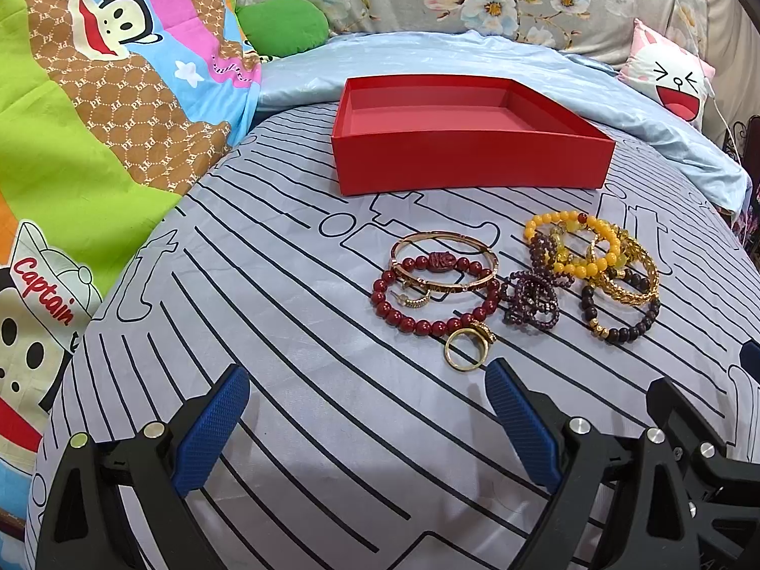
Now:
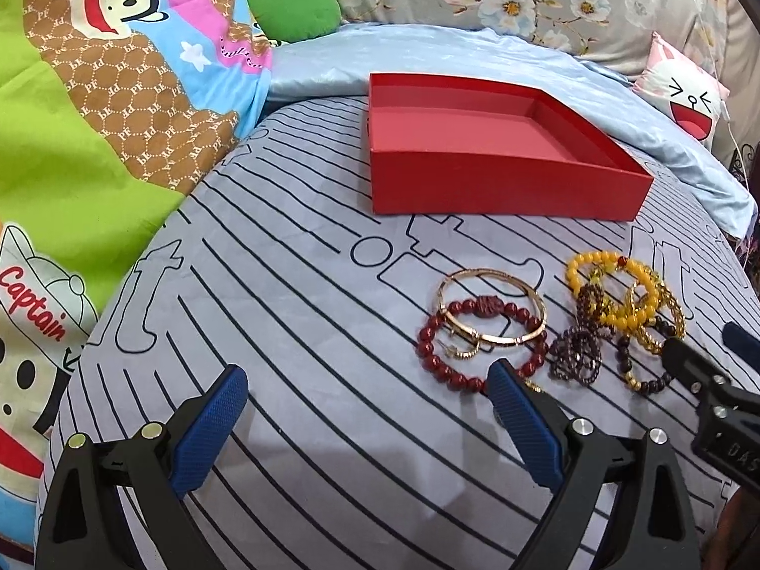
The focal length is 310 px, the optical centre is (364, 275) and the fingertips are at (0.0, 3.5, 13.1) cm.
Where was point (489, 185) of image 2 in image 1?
[447, 160]
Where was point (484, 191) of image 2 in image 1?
[443, 167]
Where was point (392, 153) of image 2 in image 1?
[351, 137]
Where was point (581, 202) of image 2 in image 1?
[543, 171]
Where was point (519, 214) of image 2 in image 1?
[480, 187]
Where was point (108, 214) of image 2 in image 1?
[114, 213]
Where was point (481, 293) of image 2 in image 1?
[434, 251]
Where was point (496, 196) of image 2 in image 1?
[455, 170]
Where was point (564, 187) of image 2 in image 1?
[523, 157]
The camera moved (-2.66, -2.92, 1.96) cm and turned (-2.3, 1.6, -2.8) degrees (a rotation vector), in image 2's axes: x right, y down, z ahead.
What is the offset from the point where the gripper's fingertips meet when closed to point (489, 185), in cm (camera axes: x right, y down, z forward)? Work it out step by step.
Match in image 1: (447, 160)
Lens distortion: too large to triangulate
Depth ≈ 18.9 cm
Right of the camera ≈ 8.3 cm
Down from the camera ≈ -6.0 cm
From the fingertips = (right, down, depth) − fingertips = (8.3, -6.0, 18.9) − (0.0, 3.5, 13.1) = (8.3, -9.5, 5.8) cm
Would the fingertips close on that exact spot? no
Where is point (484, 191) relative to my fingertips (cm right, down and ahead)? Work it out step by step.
Match in image 1: (443, 167)
Lens distortion: too large to triangulate
Depth ≈ 19.2 cm
Right of the camera ≈ 8.1 cm
Down from the camera ≈ -5.7 cm
From the fingertips = (right, down, depth) − fingertips = (8.1, -5.7, 19.2) − (0.0, 3.5, 13.1) = (8.1, -9.2, 6.1) cm
Would the fingertips close on that exact spot? no
